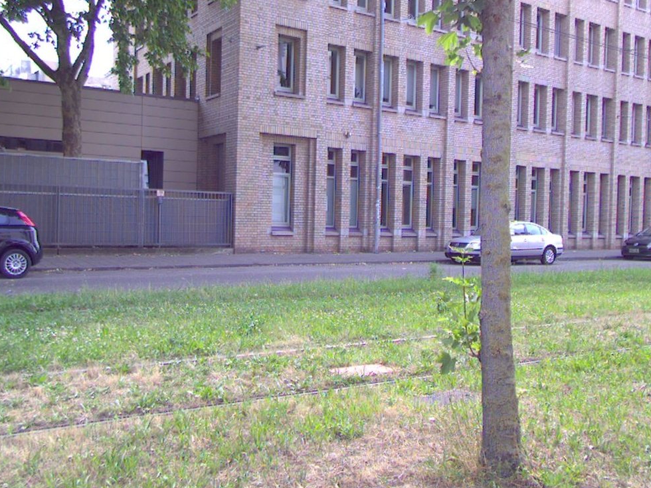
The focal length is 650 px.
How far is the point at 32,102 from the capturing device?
20221 mm

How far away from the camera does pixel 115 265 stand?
15.6 m

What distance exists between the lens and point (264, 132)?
2186 cm

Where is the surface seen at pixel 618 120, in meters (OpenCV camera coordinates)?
(14.66, -5.99, 33.71)

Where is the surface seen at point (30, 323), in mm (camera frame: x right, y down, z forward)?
(-3482, 898, 7528)

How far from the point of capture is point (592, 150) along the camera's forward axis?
32.2 metres

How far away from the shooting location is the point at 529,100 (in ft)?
98.3

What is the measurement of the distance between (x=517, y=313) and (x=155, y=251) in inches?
484

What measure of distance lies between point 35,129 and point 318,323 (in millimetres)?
16212

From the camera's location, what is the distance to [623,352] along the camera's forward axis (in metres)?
7.01

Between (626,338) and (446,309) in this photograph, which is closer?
(446,309)

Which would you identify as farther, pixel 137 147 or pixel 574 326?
pixel 137 147

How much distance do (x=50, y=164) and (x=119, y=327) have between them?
12602mm

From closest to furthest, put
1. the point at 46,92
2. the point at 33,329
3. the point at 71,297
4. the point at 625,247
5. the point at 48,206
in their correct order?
1. the point at 33,329
2. the point at 71,297
3. the point at 48,206
4. the point at 46,92
5. the point at 625,247

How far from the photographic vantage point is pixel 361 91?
24.4 metres

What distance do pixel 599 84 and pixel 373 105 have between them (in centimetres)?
1430

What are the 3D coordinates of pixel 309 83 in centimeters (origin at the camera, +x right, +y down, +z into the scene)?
(-57, -536, 2253)

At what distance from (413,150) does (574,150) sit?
9961 millimetres

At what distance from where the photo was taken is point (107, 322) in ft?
24.3

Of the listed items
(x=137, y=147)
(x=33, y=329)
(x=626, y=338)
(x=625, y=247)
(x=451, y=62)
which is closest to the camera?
(x=451, y=62)

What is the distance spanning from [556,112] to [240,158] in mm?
16862

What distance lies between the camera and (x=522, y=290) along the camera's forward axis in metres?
11.9

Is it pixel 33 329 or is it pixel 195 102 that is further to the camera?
pixel 195 102
